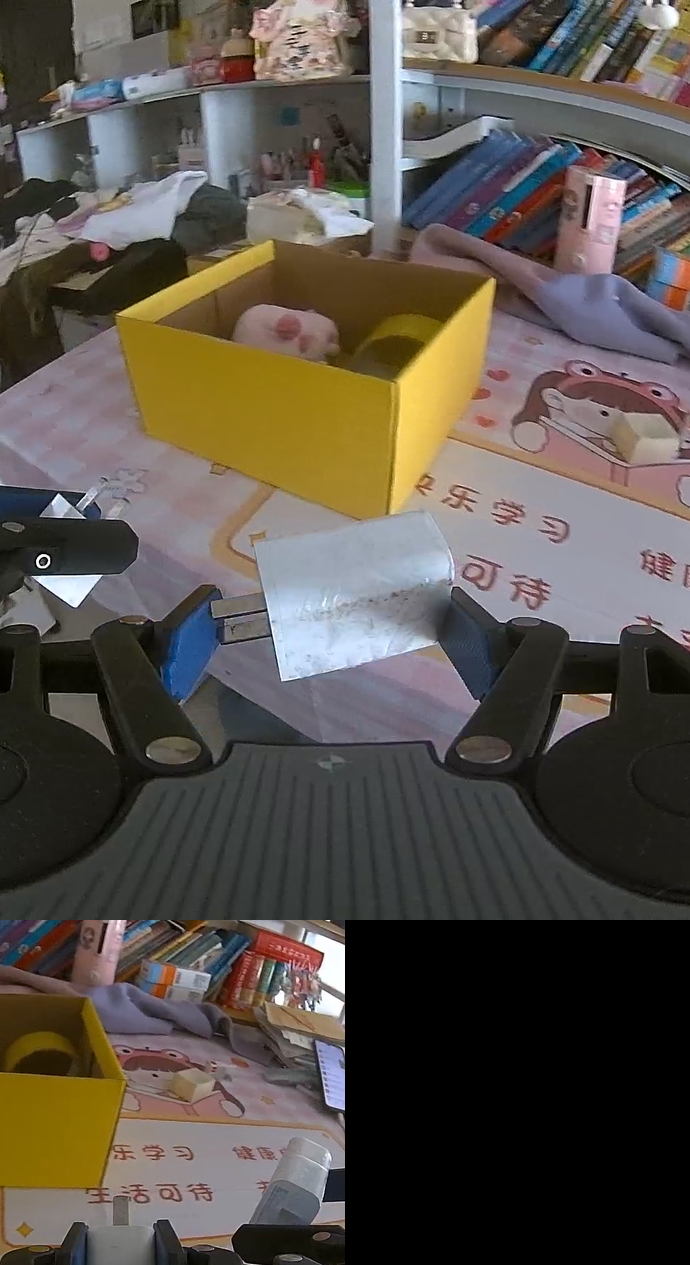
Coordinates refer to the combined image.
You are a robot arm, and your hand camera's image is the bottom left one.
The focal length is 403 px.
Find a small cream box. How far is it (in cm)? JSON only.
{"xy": [194, 1085], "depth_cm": 54.9}
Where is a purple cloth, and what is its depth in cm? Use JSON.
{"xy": [151, 1010], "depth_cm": 73.7}
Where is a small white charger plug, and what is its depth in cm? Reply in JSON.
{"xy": [121, 1263], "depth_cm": 12.0}
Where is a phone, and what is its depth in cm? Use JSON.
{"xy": [334, 1077], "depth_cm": 66.9}
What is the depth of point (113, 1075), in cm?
33.0
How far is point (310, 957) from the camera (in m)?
0.881
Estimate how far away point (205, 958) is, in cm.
83.7
